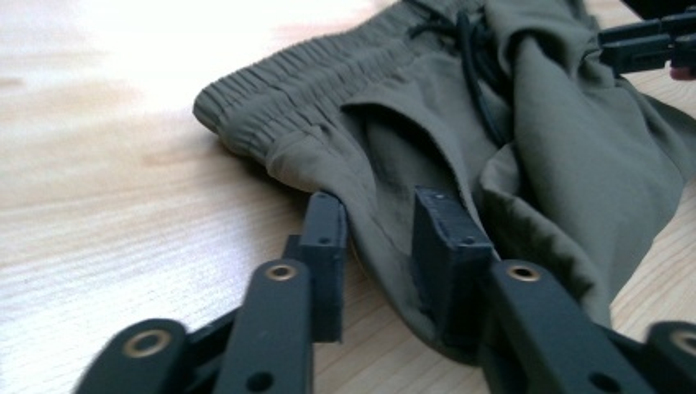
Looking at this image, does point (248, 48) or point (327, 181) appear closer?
point (327, 181)

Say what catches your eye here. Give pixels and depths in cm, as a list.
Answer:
- black drawstring [471, 56]: 23.5 cm

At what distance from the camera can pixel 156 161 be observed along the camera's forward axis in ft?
0.519

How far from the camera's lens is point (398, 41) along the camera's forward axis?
234 millimetres

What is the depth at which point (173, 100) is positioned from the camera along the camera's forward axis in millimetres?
176

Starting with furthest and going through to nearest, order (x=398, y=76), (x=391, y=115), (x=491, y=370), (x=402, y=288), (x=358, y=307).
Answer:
(x=398, y=76)
(x=391, y=115)
(x=358, y=307)
(x=402, y=288)
(x=491, y=370)

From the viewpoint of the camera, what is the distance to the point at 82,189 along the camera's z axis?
14.2 cm

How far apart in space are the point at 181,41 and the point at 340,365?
18.6 cm

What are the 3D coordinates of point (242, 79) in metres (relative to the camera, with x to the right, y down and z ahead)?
(-0.052, -0.058, 0.175)

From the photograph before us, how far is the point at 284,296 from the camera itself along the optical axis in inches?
2.51

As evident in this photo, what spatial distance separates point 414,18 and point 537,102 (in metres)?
0.103

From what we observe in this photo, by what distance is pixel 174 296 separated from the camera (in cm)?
13.5

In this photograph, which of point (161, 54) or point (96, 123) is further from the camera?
point (161, 54)

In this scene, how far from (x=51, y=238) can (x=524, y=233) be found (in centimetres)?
19.2

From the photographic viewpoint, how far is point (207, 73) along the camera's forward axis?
192mm

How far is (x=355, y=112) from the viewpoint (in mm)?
190

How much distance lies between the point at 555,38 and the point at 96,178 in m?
0.281

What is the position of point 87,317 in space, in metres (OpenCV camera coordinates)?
(-0.090, 0.042, 0.123)
